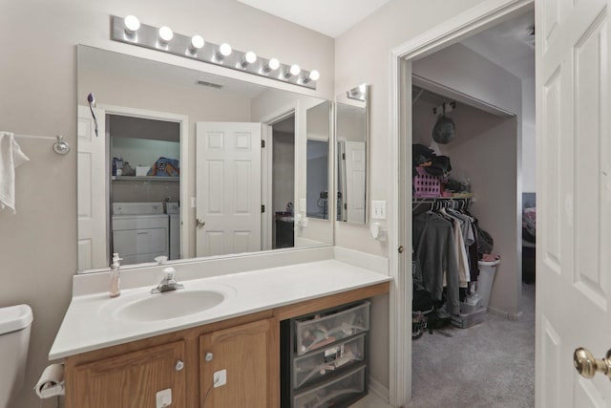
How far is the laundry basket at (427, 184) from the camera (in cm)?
283.0
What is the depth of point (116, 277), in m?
1.410
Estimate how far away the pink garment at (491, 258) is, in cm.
319.1
